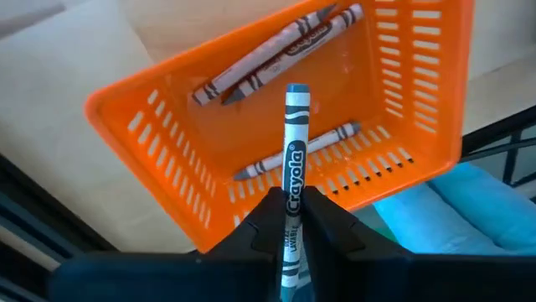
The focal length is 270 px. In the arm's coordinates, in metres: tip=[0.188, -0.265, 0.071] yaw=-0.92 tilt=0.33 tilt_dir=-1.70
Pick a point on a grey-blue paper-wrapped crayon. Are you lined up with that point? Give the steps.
Grey-blue paper-wrapped crayon: at (307, 44)
Going straight down, the gripper lands at: (256, 116)
Offset right in the picture: about 0.031 m
Offset up in the picture: about 0.043 m
Picture right, in the arm's axes = (cos(yaw), sin(yaw)) = (cos(-0.92), sin(-0.92)) = (0.606, -0.796)
Picture up, in the arm's axes = (-sin(yaw), cos(yaw)) = (0.796, 0.606)
Move = offset right * picture right + offset up * picture up = 0.031 * (0.606, -0.796) + 0.043 * (0.796, 0.606) = (0.053, 0.001) m
Target = tip + move = (0.188, -0.265) + (0.053, 0.001) = (0.241, -0.264) m
Length of the move = sqrt(0.053^2 + 0.001^2) = 0.053 m
Lined up (within 0.02 m)? 0.053 >= 0.02, so no
